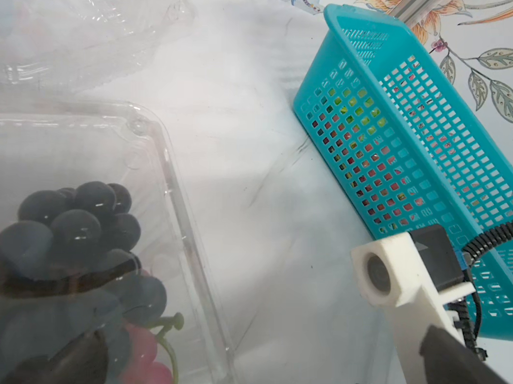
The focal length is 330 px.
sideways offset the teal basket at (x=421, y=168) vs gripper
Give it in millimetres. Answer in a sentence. It's 131 millimeters to the right.
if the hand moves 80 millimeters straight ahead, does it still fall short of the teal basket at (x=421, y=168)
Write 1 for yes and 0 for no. 1
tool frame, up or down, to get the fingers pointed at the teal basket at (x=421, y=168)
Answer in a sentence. Shift down.
